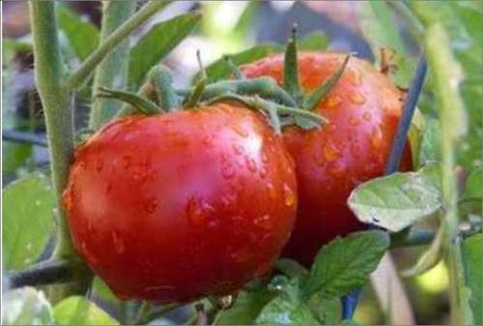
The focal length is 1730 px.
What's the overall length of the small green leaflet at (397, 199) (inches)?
Around 1.2 inches.
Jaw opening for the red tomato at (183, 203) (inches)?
Around 3.1 inches.
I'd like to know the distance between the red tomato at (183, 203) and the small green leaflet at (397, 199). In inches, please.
Around 3.0 inches.
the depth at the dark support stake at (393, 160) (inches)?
Around 25.2 inches.
